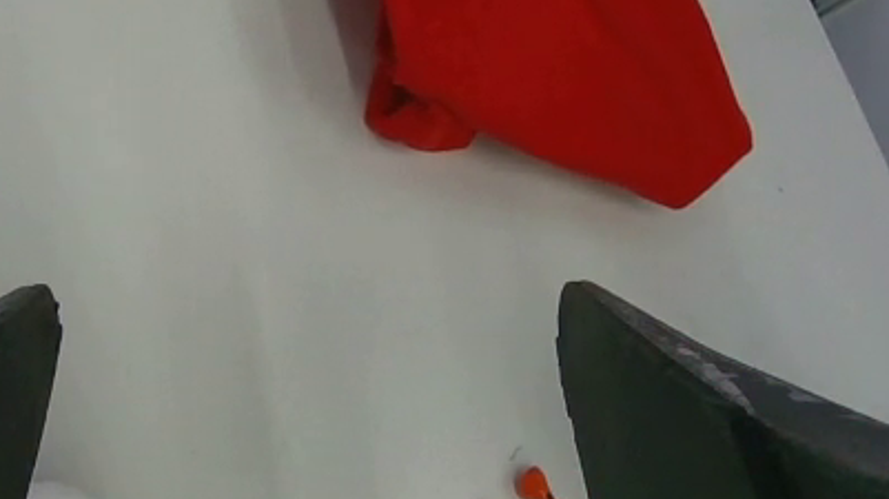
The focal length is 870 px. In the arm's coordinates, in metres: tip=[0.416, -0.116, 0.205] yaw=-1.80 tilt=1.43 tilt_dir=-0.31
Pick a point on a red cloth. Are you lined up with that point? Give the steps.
Red cloth: pixel (542, 25)
Where the gripper would land if lowered vertically: (48, 489)
Offset right in the picture ≈ 0.201 m
Offset up in the picture ≈ 0.237 m
Picture right, in the arm's axes = (cos(yaw), sin(yaw)) = (cos(-1.80), sin(-1.80)) = (-0.227, -0.974)
Picture up, in the arm's axes = (-sin(yaw), cos(yaw)) = (0.974, -0.227)
Move = offset right * picture right + offset up * picture up = 0.201 * (-0.227, -0.974) + 0.237 * (0.974, -0.227) = (0.185, -0.250) m
Target = tip + move = (0.416, -0.116) + (0.185, -0.250) = (0.601, -0.366) m
Distance to move = sqrt(0.185^2 + (-0.250)^2) = 0.311 m
Lined up (within 0.02 m)? 0.311 >= 0.02, so no
